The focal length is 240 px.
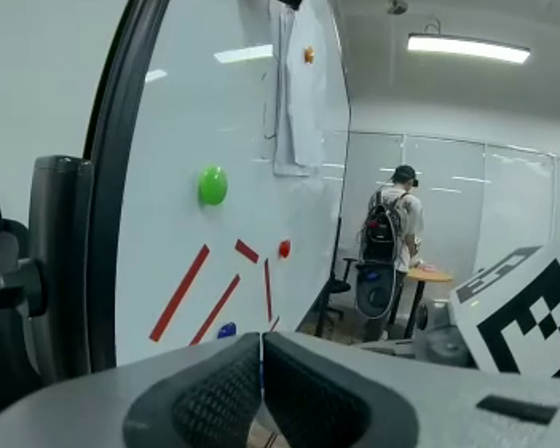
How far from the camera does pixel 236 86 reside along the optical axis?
191mm

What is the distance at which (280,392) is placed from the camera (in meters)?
0.090

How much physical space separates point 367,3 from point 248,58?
10.327 ft

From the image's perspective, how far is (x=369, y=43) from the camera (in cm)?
262.5

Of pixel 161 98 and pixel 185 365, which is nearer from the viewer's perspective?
pixel 185 365

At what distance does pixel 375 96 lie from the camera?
114.13 inches

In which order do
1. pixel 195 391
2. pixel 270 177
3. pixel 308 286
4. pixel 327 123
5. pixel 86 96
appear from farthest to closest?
pixel 308 286 > pixel 327 123 > pixel 270 177 > pixel 86 96 > pixel 195 391

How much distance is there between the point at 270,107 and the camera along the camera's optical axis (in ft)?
0.860

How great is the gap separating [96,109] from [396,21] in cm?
359.6

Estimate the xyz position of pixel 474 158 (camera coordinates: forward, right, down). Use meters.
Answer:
(2.606, 2.495, -0.807)

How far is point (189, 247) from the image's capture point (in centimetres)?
16.7

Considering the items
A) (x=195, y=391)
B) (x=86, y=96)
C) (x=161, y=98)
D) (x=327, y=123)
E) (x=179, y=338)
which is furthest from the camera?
(x=327, y=123)

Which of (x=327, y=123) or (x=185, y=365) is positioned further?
(x=327, y=123)

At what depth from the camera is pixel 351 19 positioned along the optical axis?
243.9 centimetres

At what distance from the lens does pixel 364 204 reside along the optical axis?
2.996m

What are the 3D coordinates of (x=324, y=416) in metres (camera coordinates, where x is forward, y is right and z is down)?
(0.069, 0.016, 0.065)

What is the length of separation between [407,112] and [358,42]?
3.692 feet

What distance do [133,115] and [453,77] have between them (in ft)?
12.759

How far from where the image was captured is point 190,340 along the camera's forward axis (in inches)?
7.20

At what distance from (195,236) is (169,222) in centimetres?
3.1

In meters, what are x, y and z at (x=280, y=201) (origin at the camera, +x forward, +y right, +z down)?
(0.339, 0.000, -0.032)

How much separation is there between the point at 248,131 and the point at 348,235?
2967mm

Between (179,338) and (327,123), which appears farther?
(327,123)
